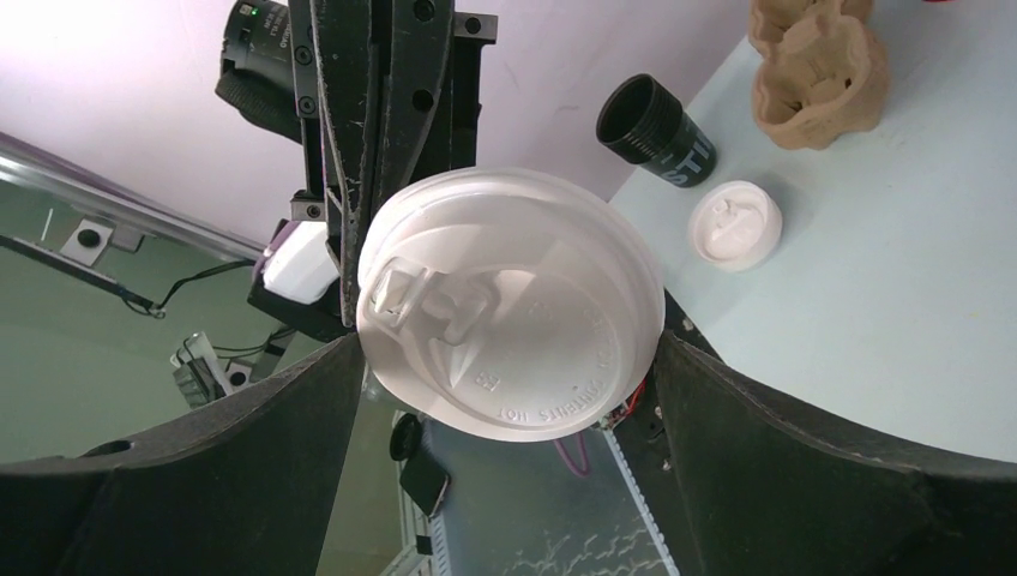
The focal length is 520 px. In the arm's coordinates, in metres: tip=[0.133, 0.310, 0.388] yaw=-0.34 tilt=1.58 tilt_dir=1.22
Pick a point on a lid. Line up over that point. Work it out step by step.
Lid: pixel (510, 309)
Going straight down, the gripper lands at: (507, 346)
Error right in the picture ≈ 0.018 m
Error up in the picture ≈ -0.003 m
Picture right, in the arm's axes = (cos(yaw), sin(yaw)) = (cos(-0.34), sin(-0.34)) = (0.943, -0.333)
Picture up, in the arm's axes = (-sin(yaw), cos(yaw)) = (0.333, 0.943)
Move = error right · picture right + error up · picture up = 0.018 · (0.943, -0.333) + (-0.003) · (0.333, 0.943) = (0.016, -0.009) m
Goal = tip + move = (0.133, 0.310) + (0.016, -0.009) = (0.149, 0.301) m
Distance to move = √(0.016² + (-0.009)²) = 0.018 m
Lined up before the move (within 0.02 m)? 0.018 < 0.02, so yes
